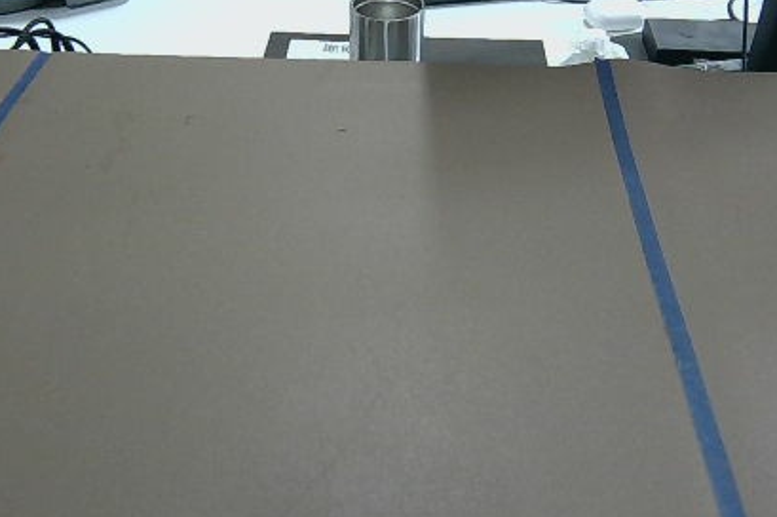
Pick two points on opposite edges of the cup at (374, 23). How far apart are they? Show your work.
True size ~ 5.2 cm
Edge pixels: (350, 23), (420, 23)
Size in the image = 420 - 350 = 70 px
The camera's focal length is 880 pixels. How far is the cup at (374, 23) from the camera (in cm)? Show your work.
Depth = focal length * true size / size in the image = 880 * 5.2 / 70 = 65.4 cm
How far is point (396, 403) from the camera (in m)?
0.385
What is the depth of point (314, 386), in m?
0.393
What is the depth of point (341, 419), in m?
0.378
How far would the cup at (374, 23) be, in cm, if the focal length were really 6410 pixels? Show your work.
Depth = focal length * true size / size in the image = 6410 * 5.2 / 70 = 476.2 cm
